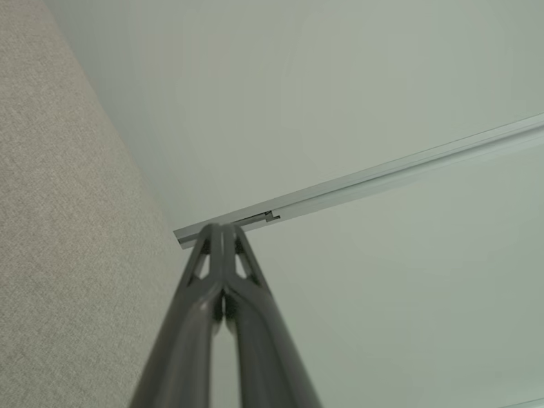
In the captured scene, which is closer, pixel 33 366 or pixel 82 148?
pixel 33 366

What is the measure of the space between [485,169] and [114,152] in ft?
2.613

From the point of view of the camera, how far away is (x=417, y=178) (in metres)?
0.800

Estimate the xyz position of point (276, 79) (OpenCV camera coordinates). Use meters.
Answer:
(0.008, -0.239, 0.654)

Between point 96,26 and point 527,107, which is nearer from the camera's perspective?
point 96,26

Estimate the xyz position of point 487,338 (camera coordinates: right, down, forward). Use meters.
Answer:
(0.663, 0.418, 1.101)

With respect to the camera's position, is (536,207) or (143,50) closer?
(143,50)

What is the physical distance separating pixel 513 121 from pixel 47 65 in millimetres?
857

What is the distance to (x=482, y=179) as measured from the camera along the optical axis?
0.822 meters

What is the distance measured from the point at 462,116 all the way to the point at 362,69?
24.4 cm

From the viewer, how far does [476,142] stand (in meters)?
0.777

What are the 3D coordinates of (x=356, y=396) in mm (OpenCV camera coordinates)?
(291, 666, 1185)

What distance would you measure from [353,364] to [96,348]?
3.422 feet

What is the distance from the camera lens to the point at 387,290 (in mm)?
961

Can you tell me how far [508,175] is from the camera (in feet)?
2.707

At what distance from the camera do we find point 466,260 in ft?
3.073

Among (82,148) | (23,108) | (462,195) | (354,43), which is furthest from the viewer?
(462,195)

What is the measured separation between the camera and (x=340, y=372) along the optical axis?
1.112m

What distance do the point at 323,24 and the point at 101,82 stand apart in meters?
0.424

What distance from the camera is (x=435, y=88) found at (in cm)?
70.4

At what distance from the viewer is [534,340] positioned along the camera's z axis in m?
1.131

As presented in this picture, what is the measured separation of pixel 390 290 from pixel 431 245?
16.5cm

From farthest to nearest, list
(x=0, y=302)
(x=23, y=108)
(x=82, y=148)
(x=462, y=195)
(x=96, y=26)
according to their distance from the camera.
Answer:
(x=462, y=195), (x=96, y=26), (x=82, y=148), (x=23, y=108), (x=0, y=302)
